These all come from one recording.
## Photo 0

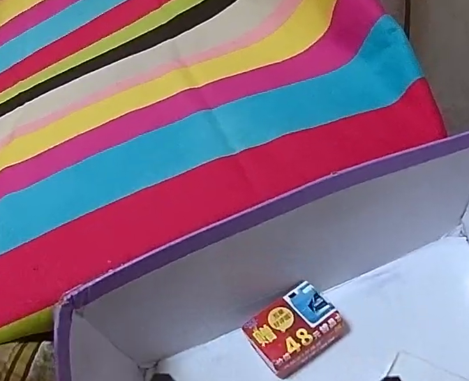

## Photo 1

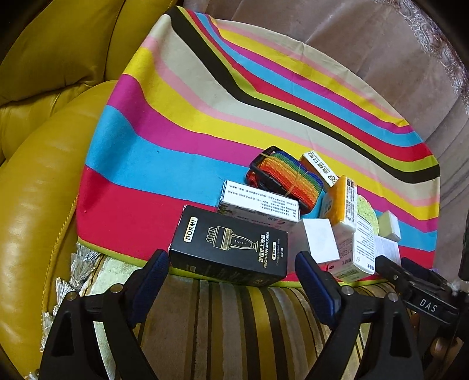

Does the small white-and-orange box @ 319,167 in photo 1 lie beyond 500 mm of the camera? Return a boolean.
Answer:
false
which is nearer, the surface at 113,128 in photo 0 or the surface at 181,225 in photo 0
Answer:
surface at 181,225 in photo 0
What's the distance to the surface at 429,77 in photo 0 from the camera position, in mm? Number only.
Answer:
839
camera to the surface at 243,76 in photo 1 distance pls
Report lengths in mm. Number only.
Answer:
335
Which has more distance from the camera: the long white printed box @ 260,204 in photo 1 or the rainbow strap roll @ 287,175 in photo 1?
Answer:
rainbow strap roll
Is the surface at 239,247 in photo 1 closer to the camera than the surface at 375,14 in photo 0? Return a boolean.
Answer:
true
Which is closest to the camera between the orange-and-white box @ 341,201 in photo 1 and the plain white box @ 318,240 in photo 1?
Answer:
plain white box
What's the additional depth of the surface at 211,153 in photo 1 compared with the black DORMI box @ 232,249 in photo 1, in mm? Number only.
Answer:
98
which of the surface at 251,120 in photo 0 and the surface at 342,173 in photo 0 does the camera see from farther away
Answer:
surface at 251,120 in photo 0
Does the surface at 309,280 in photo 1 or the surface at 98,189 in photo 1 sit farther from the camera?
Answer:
surface at 98,189 in photo 1
